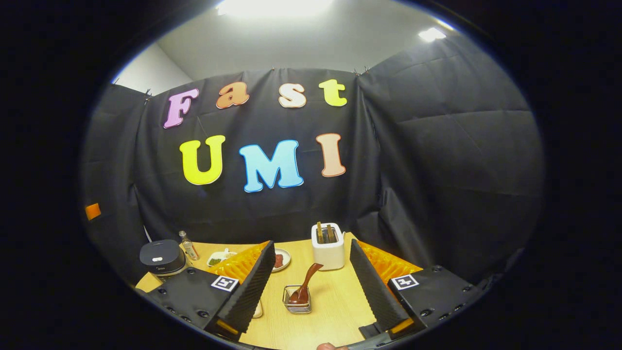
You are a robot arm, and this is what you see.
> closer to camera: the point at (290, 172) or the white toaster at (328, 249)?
the white toaster at (328, 249)
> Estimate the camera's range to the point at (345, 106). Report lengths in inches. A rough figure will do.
42 inches
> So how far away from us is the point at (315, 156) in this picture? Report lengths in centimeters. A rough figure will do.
100 centimeters
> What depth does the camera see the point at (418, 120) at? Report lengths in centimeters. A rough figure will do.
68 centimeters
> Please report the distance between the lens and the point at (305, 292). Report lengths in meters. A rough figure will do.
0.34 meters
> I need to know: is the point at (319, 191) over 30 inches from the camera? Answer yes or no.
yes
